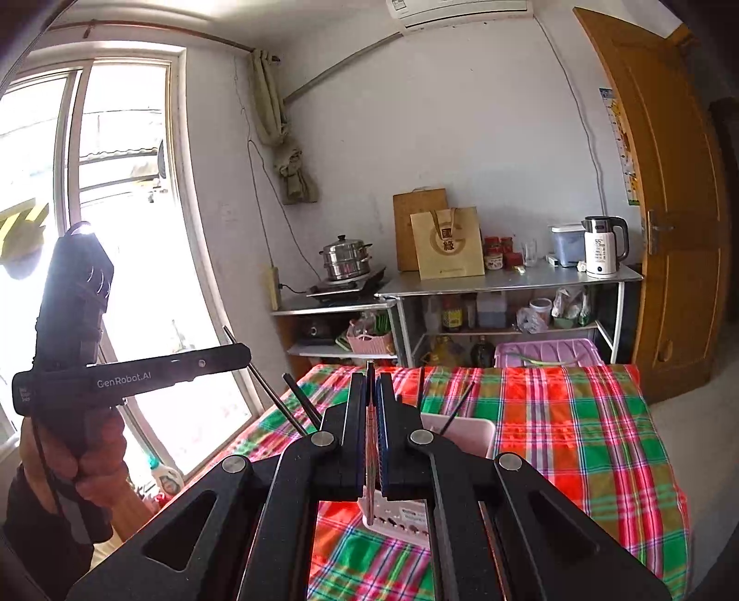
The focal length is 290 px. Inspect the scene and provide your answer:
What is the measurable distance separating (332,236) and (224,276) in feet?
2.438

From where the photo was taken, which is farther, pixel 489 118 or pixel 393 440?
pixel 489 118

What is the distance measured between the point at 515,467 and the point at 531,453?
0.372 meters

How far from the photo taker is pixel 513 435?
1.230 ft

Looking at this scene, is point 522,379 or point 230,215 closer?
point 522,379

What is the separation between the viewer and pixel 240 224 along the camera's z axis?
134.4 cm

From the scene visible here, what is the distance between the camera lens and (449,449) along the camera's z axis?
72mm

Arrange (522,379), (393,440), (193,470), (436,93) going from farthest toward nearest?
(436,93) → (193,470) → (522,379) → (393,440)

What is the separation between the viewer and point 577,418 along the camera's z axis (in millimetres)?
351

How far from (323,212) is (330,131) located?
0.535 m

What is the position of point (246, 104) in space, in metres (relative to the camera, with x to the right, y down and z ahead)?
(-0.725, -1.233, 1.256)

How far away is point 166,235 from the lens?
1253 mm

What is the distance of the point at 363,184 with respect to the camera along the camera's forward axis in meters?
1.572

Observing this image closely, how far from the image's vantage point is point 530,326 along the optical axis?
128.5 centimetres

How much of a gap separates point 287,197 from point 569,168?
166.1 cm

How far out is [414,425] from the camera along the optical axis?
8.8cm

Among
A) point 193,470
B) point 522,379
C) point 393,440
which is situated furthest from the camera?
point 193,470

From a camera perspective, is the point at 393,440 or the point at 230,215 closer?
the point at 393,440

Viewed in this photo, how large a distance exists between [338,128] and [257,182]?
0.599 metres

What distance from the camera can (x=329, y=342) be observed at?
156.5cm

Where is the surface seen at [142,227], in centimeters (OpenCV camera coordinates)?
(-122.7, -45.3, 114.1)

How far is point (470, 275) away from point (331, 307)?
0.673m

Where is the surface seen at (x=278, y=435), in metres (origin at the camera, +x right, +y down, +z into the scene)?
(-0.174, 0.244, 0.498)
